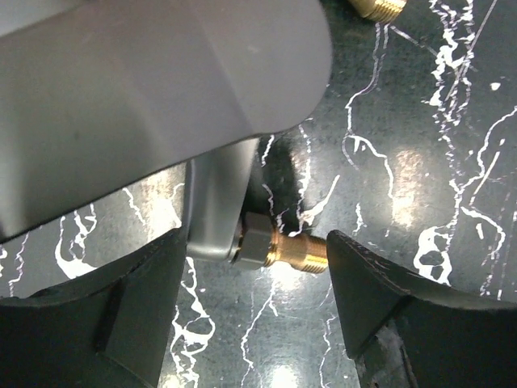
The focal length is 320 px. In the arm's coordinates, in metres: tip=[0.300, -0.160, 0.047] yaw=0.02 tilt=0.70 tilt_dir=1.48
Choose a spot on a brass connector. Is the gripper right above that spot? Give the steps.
Brass connector: pixel (304, 250)
Where the gripper would land: (254, 232)
Offset right in the image ≈ 0.027 m
Offset up in the image ≈ -0.012 m
Image right, in the arm's axes = (cos(yaw), sin(yaw)) = (cos(0.02), sin(0.02)) = (1.000, 0.020)
Image up, in the arm's axes = (-sin(yaw), cos(yaw)) = (-0.020, 1.000)
Move = offset right · image right + offset up · image up = 0.027 · (1.000, 0.020) + (-0.012) · (-0.020, 1.000) = (0.027, -0.011) m
Goal = tip + move = (0.300, -0.160) + (0.027, -0.011) = (0.327, -0.171) m
Distance to move = √(0.027² + (-0.011)²) = 0.029 m
Lined up (within 0.02 m)? 0.029 ≥ 0.02, so no
